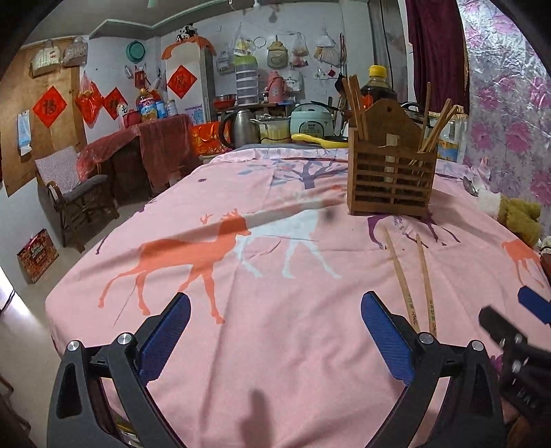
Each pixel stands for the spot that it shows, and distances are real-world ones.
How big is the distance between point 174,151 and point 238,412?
6.829 ft

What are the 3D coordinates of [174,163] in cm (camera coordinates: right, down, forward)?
(-96.7, -68.0, 176.7)

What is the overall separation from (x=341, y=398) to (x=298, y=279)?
13.1 cm

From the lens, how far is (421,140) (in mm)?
268

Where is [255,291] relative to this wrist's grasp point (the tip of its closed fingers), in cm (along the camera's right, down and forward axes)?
(-2.1, 2.3, 7.9)

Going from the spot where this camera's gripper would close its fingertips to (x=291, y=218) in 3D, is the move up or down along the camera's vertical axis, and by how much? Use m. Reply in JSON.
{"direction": "up", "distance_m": 0.059}

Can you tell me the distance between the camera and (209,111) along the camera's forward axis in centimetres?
209.8

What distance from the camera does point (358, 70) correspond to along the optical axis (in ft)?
5.39

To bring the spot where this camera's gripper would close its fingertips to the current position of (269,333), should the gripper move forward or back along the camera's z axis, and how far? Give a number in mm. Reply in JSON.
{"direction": "forward", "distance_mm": 37}

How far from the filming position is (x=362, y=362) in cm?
13.6

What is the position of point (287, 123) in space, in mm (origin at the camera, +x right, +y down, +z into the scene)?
(51, -540, 933)

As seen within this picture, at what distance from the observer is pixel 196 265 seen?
0.799 ft

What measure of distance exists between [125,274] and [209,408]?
20.5 cm

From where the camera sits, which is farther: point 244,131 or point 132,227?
point 244,131

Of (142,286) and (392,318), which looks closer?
(392,318)

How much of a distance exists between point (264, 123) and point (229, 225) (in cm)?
82.9

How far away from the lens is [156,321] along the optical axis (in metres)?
0.08

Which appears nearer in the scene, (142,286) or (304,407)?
(304,407)

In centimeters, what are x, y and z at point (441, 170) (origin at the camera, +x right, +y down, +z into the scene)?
(57.4, -22.6, 54.8)

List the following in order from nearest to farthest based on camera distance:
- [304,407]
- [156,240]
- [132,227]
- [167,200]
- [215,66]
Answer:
[304,407] → [156,240] → [132,227] → [167,200] → [215,66]

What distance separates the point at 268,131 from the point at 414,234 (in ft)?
2.88

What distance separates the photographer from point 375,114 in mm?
289

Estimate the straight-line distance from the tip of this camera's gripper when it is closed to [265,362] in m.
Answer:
0.07

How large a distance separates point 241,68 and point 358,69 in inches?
49.17

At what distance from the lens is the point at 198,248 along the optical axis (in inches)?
10.62

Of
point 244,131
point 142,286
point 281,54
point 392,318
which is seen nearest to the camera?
point 392,318

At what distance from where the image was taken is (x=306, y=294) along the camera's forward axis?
0.20 metres
